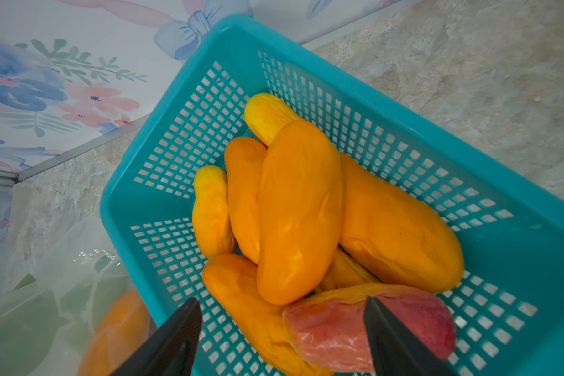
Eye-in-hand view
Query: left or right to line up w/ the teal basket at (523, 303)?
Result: right
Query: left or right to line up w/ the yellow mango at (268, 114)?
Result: left
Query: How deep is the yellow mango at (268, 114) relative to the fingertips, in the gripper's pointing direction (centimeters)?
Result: 19.8 centimeters
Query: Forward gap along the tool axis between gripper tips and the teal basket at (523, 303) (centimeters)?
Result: 3.0 centimeters
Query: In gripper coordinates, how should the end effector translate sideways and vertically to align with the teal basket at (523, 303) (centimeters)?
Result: right 15.5 centimeters and down 3.6 centimeters
